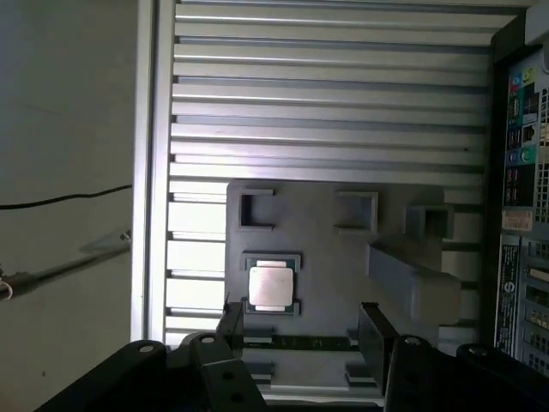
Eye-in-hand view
The surface at (271, 258) has a depth from the camera of 328 mm.
The surface at (220, 298) has a depth from the camera of 349 mm.
The surface at (329, 102) has a depth from the camera of 340 mm.
The surface at (410, 223) has a depth from the camera of 324 mm.
